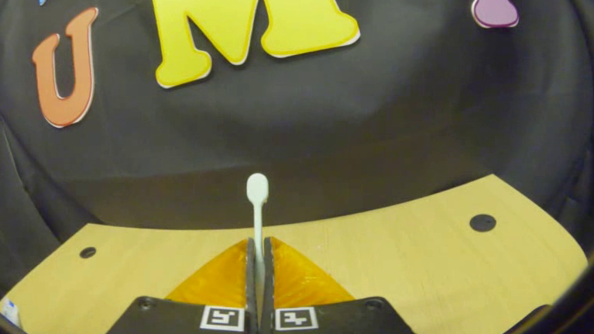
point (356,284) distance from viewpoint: 31 cm
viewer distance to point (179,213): 51 cm
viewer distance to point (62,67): 37 cm
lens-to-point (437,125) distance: 44 cm
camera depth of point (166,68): 41 cm
